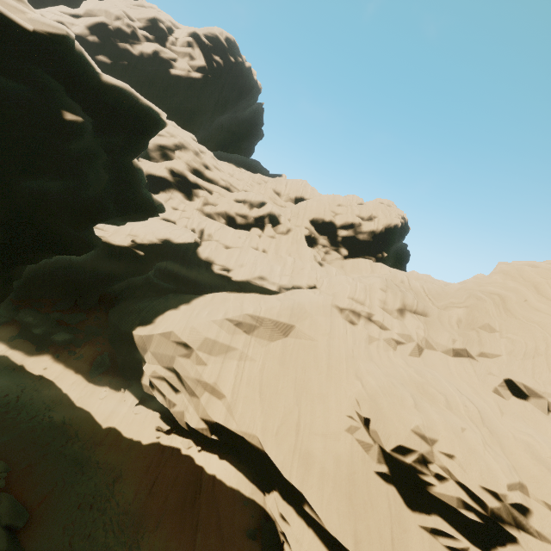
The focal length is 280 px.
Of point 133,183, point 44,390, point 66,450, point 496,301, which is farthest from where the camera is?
point 496,301

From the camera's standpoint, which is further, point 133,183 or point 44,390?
point 44,390

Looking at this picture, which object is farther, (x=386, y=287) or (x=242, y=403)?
(x=386, y=287)

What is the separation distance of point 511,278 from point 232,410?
25254 mm

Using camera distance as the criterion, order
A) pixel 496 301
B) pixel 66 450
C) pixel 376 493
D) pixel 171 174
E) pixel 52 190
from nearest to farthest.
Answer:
pixel 52 190 < pixel 376 493 < pixel 66 450 < pixel 496 301 < pixel 171 174

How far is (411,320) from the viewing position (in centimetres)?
2128

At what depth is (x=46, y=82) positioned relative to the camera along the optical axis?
8422mm

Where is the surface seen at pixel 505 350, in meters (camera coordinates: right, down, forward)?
(15.02, 4.91, 17.97)

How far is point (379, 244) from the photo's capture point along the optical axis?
37.2 meters

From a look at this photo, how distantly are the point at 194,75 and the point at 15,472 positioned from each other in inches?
2192

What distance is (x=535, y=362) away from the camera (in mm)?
16797

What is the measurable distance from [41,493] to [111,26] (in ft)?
196

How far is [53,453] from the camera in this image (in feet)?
50.4

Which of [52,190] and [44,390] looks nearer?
[52,190]

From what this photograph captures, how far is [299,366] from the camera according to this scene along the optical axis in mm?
18656

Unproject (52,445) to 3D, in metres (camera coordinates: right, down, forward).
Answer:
(-12.72, 9.72, 15.74)

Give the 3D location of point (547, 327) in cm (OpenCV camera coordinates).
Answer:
(1773, 339, 1792)

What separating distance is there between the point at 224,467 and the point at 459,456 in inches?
501

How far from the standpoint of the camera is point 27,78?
812 cm

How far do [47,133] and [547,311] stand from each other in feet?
94.9

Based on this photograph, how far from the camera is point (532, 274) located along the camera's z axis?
75.0ft

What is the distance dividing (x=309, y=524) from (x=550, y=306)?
21.5 metres

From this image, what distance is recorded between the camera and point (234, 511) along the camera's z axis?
14961mm
